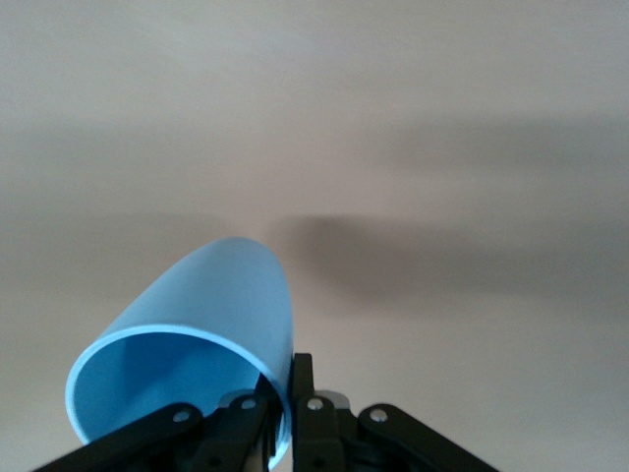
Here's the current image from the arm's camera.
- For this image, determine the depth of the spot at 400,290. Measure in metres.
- approx. 0.302 m
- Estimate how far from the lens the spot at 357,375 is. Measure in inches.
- approx. 13.4 in
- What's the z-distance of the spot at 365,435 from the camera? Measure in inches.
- approx. 4.2 in
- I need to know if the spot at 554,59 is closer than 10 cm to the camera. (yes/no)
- no
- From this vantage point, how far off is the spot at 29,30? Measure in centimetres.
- approx. 26.2 cm
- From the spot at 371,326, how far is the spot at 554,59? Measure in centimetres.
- approx. 22.6 cm
